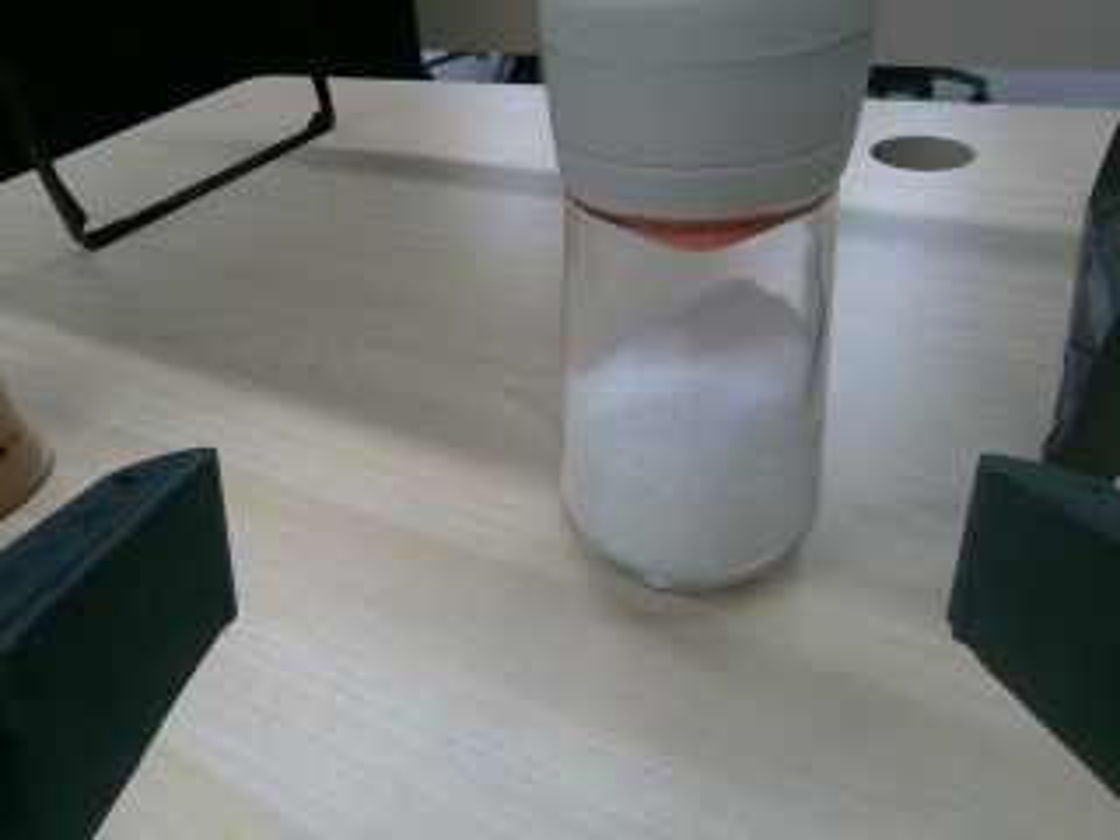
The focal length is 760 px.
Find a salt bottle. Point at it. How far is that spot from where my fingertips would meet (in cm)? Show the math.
Where the fingertips would meet: at (577, 464), depth: about 11.2 cm
Salt bottle: at (705, 89), depth: about 13.3 cm
Ahead = object depth - fingertip depth = 13.3 - 11.2 = 2.1 cm
Right of the fingertips: about 2.4 cm
Down from the fingertips: about -6.4 cm
Total distance = sqrt(ahead^2 + right^2 + down^2) = sqrt(2.1^2 + 2.4^2 + (-6.4)^2) = 7.2 cm
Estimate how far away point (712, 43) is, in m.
0.13
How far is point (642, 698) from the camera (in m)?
0.18
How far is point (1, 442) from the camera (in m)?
0.25
